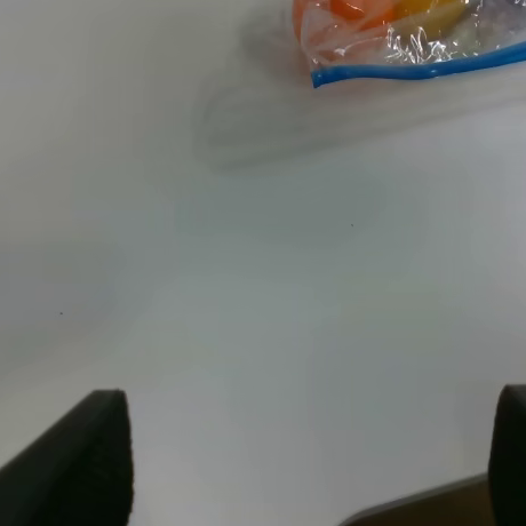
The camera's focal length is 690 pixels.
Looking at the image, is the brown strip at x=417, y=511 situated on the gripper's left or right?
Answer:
right
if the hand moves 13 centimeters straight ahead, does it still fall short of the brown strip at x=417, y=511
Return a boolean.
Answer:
true
